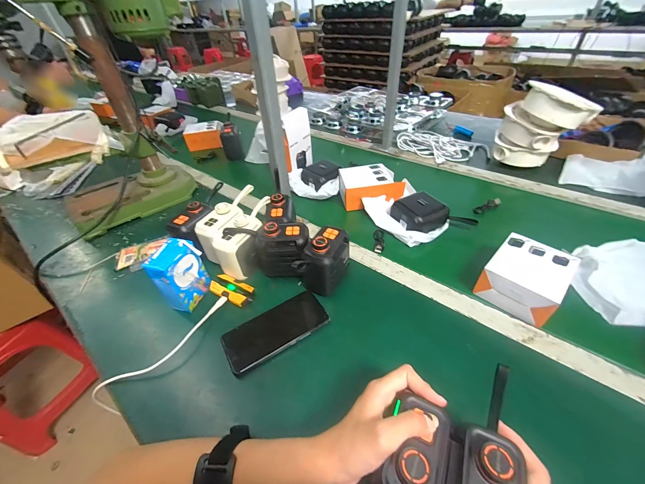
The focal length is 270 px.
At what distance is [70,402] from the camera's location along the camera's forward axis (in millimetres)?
1034

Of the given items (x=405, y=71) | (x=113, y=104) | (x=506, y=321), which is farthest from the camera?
(x=405, y=71)

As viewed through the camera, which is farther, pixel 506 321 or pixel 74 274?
pixel 74 274

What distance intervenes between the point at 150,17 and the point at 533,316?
879mm

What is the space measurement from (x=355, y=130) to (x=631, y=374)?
903 millimetres

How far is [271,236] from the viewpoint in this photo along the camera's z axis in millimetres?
444

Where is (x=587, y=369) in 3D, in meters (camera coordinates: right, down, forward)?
(0.352, 0.170, 0.360)

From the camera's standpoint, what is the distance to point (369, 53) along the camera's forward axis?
2.41 m

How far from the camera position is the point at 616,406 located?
31.7cm

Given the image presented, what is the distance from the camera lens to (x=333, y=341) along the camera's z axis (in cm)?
41.3

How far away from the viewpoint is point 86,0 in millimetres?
486

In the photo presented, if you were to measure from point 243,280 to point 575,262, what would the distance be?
1.747 ft

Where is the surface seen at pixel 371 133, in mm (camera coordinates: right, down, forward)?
(190, -418, 1042)

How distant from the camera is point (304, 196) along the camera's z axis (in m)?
0.69

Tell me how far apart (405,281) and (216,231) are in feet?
1.11

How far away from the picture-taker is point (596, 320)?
0.42 meters

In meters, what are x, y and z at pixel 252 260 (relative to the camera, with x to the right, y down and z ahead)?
(-0.124, 0.034, 0.484)

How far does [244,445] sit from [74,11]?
765 millimetres

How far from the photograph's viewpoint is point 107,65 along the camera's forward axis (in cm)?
55.9

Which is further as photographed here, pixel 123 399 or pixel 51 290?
pixel 51 290

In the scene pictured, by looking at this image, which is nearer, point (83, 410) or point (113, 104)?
point (113, 104)

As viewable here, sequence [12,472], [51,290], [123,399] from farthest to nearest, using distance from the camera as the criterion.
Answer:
1. [12,472]
2. [51,290]
3. [123,399]

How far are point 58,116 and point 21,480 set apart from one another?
137.6cm
